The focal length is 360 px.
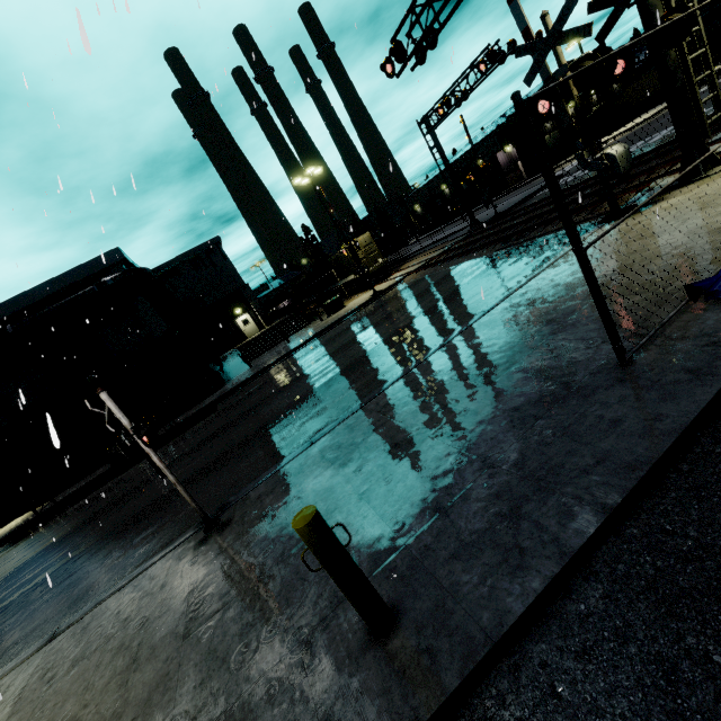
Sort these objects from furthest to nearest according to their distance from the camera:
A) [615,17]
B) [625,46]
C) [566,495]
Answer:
[615,17]
[625,46]
[566,495]

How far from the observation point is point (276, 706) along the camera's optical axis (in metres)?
2.78

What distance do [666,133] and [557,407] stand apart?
25.7 meters

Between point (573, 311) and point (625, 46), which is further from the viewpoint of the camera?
point (573, 311)

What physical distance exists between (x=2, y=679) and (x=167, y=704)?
14.5 ft

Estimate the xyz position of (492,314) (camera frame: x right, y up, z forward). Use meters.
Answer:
(2.97, 1.02, 8.09)

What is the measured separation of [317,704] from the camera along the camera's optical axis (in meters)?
2.63

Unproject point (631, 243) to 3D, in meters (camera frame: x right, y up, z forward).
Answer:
(5.55, 2.39, 7.38)

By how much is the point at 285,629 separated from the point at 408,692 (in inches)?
58.1

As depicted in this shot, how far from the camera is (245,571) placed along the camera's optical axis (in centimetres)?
454

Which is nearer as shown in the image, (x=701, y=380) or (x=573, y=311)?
(x=701, y=380)

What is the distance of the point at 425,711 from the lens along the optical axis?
88.3 inches

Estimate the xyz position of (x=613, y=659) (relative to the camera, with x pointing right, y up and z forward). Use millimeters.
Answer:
(1476, -1745, 2104)

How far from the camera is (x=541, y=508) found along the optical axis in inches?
121

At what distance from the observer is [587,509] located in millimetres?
2838

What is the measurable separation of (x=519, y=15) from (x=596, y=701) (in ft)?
41.8

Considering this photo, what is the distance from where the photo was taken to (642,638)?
212 centimetres

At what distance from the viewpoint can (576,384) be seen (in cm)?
429

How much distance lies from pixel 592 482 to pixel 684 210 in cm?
771

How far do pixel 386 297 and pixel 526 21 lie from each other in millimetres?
14194

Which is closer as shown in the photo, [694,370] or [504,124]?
[694,370]

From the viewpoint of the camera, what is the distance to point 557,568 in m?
2.57

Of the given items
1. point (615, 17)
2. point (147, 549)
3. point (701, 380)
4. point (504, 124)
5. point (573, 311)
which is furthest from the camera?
point (504, 124)
